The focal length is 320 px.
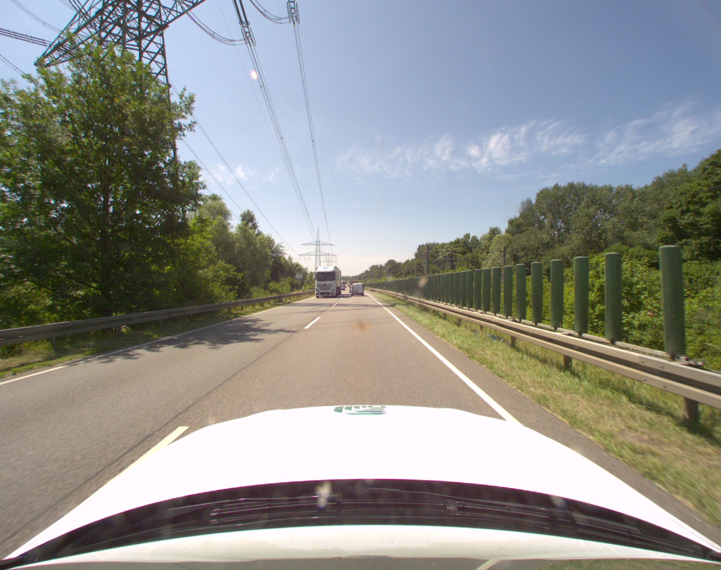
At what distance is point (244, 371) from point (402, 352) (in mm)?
3375

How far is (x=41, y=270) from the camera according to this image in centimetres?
875

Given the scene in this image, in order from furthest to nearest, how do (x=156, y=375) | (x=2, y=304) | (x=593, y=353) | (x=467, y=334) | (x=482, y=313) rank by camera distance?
(x=2, y=304) → (x=482, y=313) → (x=467, y=334) → (x=156, y=375) → (x=593, y=353)

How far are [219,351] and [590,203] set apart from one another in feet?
208

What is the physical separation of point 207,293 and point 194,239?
398 centimetres

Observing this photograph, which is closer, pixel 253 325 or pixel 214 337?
pixel 214 337

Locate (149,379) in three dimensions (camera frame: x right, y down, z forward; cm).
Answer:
(-348, 154, 525)

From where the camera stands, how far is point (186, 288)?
17.4 m

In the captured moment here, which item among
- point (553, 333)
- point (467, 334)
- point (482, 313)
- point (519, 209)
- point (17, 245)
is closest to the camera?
point (553, 333)

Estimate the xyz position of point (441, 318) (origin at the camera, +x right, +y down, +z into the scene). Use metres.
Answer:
(3.35, 1.37, 13.38)

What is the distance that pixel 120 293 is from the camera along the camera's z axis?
1191 centimetres

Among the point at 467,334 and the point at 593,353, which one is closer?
the point at 593,353

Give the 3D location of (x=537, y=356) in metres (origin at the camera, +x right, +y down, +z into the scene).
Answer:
(3.43, 1.37, 6.30)

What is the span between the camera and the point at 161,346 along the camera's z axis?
8380 mm

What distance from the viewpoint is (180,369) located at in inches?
230

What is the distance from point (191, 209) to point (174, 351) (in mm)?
10611

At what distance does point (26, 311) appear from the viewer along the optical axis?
1101 centimetres

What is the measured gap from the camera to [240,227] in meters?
43.4

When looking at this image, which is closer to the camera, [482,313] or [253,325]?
[482,313]

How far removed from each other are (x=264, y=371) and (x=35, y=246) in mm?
8532

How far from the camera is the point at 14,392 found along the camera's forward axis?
15.5 feet

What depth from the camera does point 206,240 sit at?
18.4 meters

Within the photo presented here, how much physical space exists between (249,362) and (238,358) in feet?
2.00
